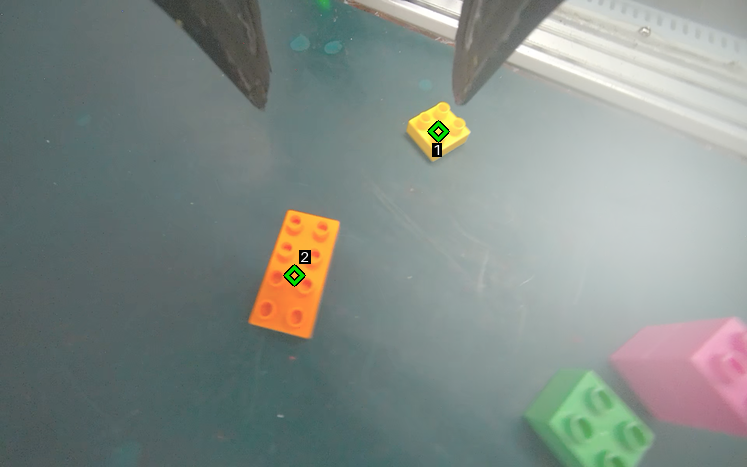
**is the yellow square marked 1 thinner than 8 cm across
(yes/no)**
Yes.

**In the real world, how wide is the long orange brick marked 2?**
Roughly 3.2 cm.

